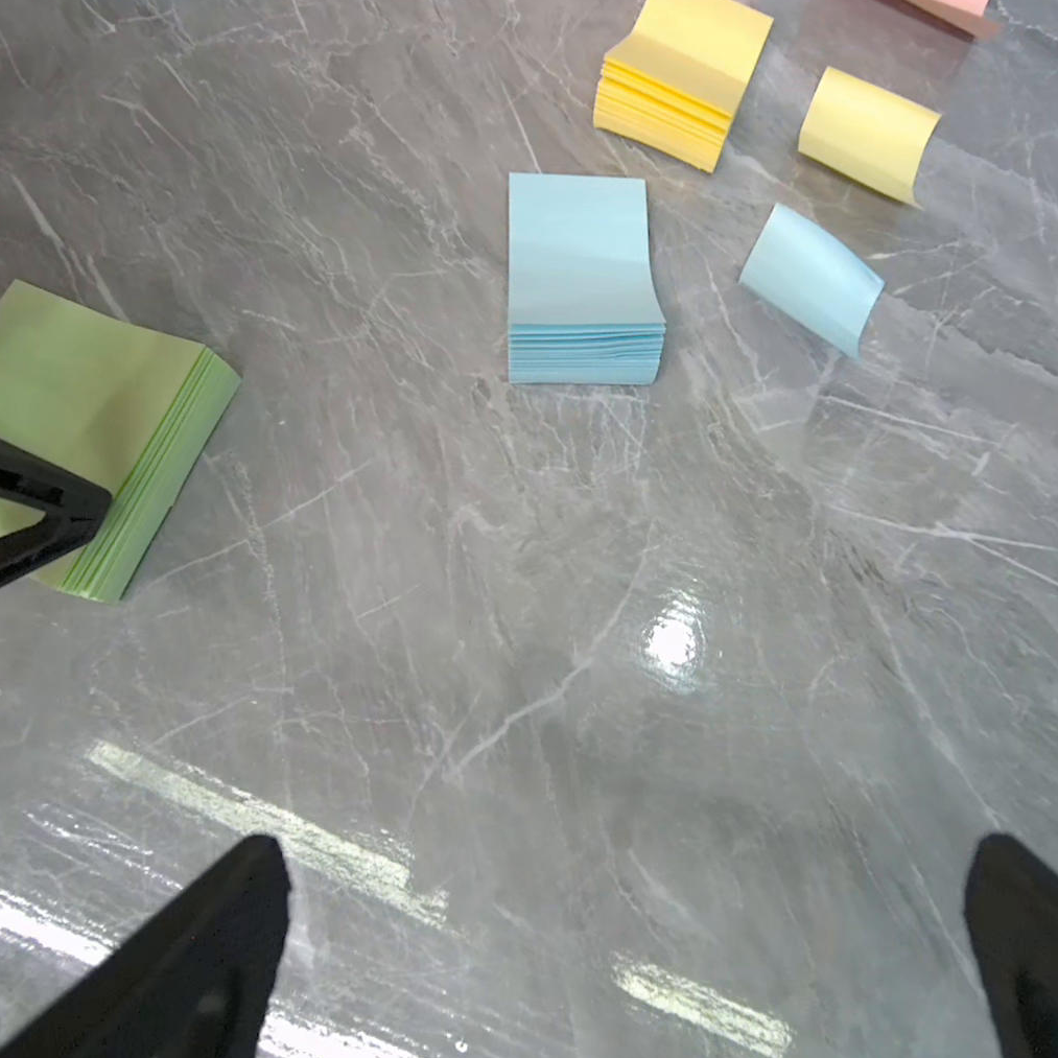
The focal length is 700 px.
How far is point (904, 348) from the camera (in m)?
0.275
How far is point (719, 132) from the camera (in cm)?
26.5
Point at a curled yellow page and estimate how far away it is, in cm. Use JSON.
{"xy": [869, 132], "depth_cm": 29.4}
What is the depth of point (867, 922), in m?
0.221
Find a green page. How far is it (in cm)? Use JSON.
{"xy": [61, 379], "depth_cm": 22.2}
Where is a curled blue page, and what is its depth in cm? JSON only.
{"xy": [799, 271], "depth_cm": 27.0}
